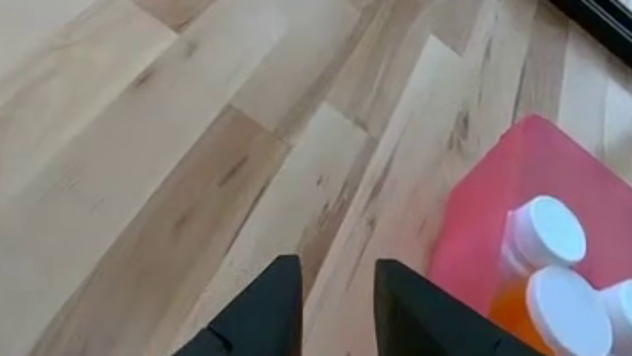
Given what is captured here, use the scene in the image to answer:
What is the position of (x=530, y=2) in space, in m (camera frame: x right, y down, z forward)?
(0.214, -0.176, 0.588)

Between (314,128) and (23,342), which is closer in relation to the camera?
(23,342)

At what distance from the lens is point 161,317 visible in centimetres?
23.5

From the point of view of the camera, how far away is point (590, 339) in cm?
25.5

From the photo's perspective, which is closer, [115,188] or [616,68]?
[115,188]

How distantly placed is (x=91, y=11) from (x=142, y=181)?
10.3cm

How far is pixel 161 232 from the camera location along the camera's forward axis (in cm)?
25.4

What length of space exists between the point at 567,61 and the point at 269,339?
56.0cm

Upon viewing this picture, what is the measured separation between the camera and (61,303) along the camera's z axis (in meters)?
0.217

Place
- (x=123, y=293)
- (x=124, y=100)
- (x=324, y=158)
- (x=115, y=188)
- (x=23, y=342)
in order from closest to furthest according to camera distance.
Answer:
(x=23, y=342)
(x=123, y=293)
(x=115, y=188)
(x=124, y=100)
(x=324, y=158)

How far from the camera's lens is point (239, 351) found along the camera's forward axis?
6.9 centimetres

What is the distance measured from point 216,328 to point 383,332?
35mm

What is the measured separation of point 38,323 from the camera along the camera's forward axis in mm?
209

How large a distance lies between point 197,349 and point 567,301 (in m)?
0.233

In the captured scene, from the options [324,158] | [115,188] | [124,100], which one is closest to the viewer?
[115,188]

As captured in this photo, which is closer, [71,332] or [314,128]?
[71,332]

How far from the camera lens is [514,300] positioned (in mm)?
262

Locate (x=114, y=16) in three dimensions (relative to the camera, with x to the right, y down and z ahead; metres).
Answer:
(-0.109, -0.086, 0.305)

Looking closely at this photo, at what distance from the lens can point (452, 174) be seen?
1.253 ft

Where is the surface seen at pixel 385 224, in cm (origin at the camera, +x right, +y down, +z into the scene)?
(3.8, 2.6, 32.7)

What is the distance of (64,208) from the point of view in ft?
0.779

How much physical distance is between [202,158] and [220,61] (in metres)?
0.071

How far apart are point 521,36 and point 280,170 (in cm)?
33.3
